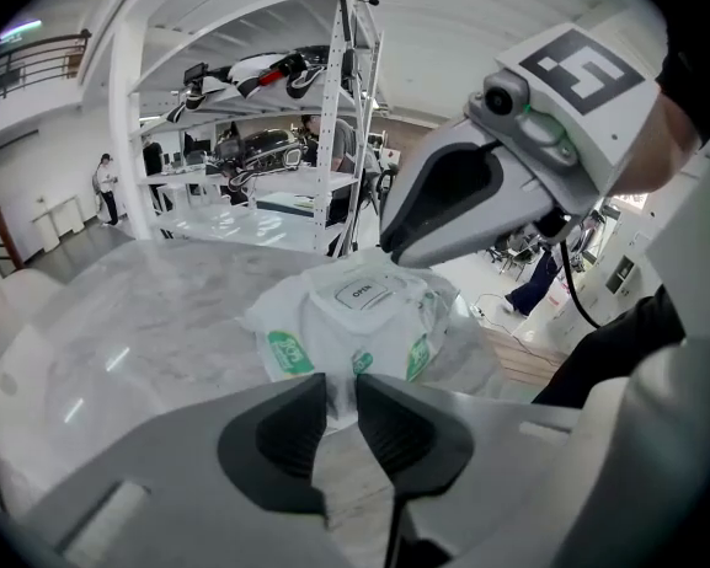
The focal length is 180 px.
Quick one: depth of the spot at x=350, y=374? 11.4 cm
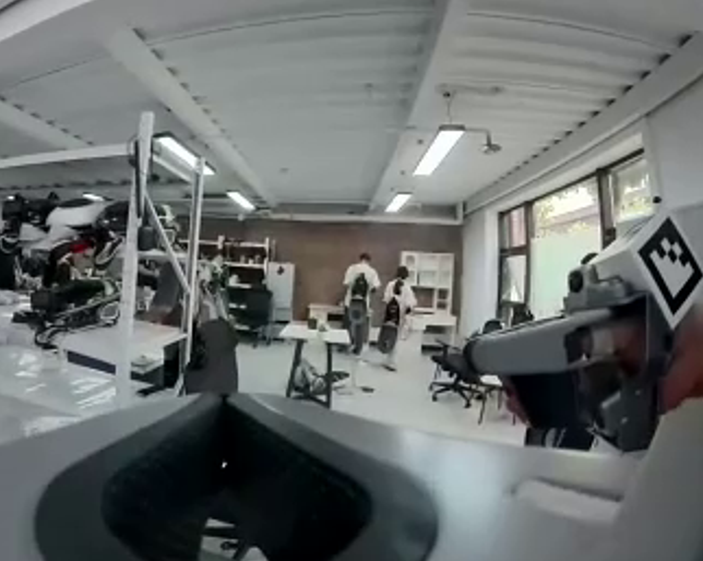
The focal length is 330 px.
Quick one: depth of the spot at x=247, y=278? 515.5 cm
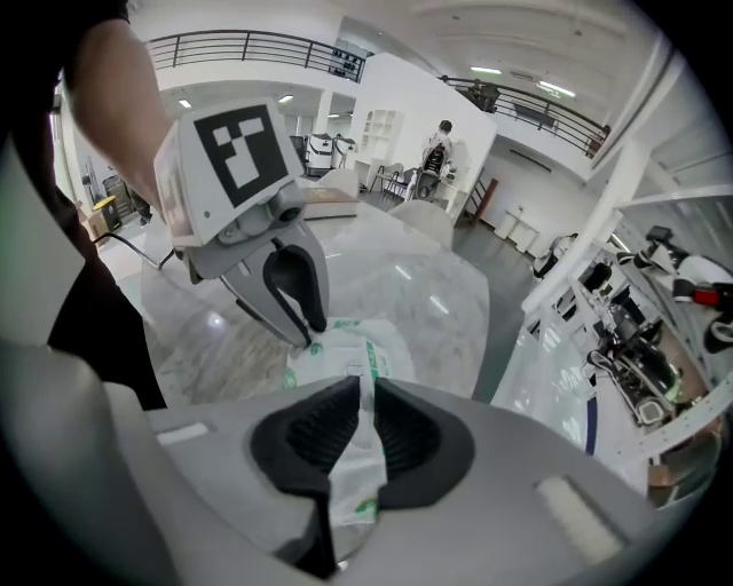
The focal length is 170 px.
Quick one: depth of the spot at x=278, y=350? 19.4 cm
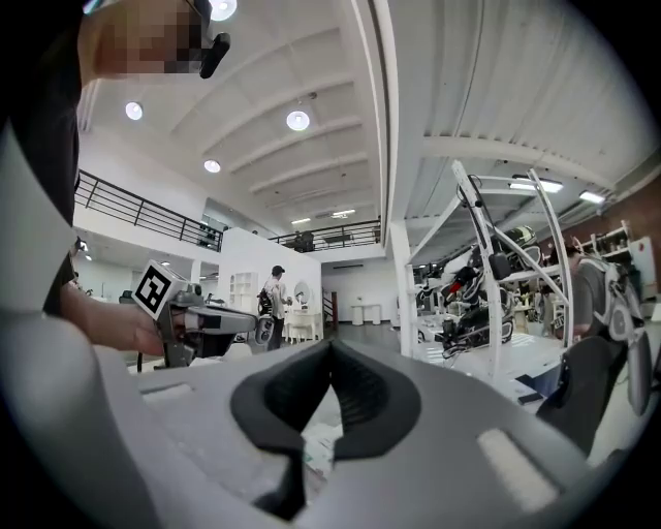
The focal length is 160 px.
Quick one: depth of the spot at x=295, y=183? 662.1 cm
